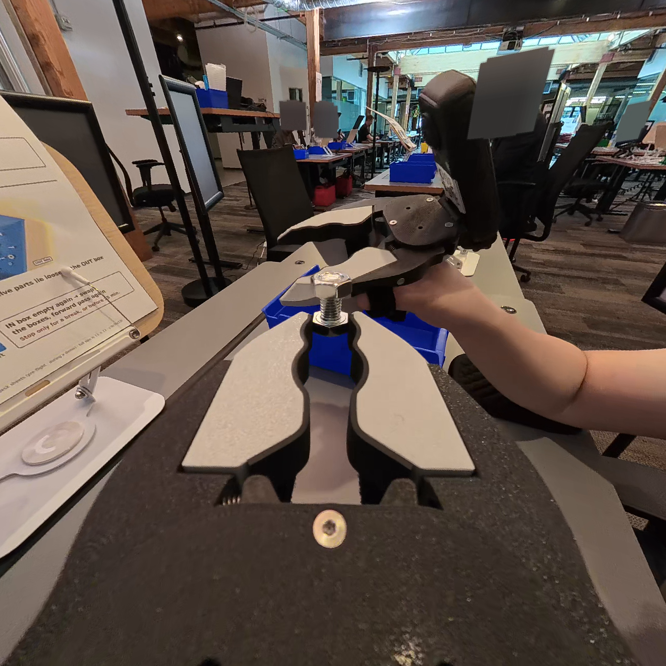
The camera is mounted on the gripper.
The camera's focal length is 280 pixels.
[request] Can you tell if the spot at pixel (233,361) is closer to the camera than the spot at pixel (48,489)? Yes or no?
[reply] Yes.
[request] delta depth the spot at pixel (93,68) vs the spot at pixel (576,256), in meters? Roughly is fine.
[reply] About 0.84 m further away.
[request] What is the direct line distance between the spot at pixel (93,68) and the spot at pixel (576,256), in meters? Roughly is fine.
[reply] About 6.23 m apart.
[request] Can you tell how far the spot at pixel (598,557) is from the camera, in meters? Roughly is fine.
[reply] About 0.28 m.
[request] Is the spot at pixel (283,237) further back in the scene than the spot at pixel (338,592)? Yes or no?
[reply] Yes.
